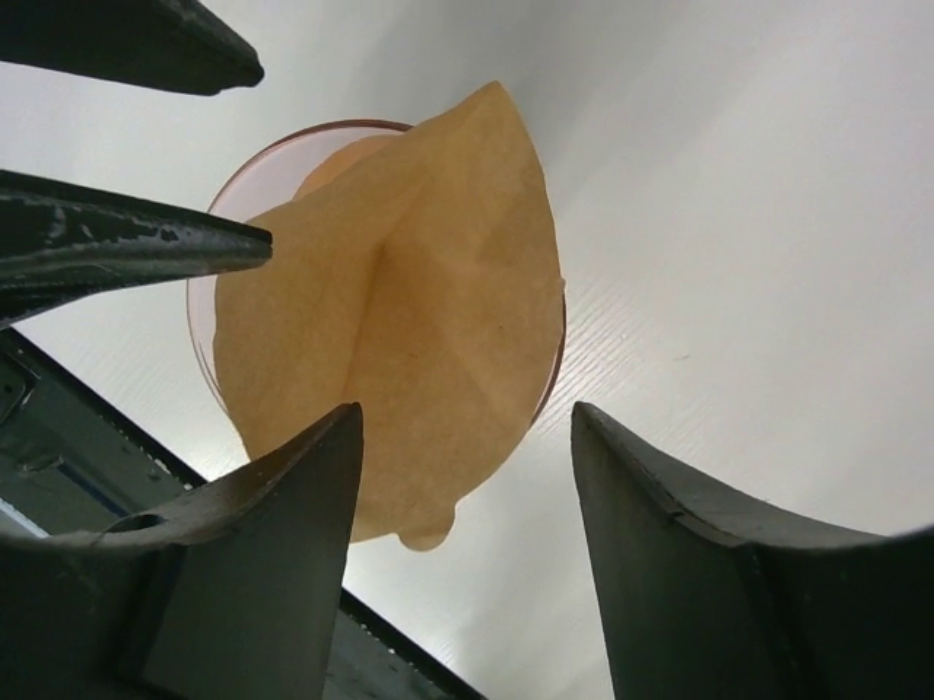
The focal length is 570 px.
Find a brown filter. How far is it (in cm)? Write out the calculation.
Position in the image: (406, 298)
Edges: (328, 160), (473, 489)
Apparent span = √((473 - 328)² + (489 - 160)²) = 360 px
Actual span ≈ 10.3 cm
Distance = focal length × actual span / apparent span = 570 × 10.3 / 360 = 16.3 cm
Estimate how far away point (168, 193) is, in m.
0.377
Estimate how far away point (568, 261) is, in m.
0.370
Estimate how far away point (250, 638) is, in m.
0.074
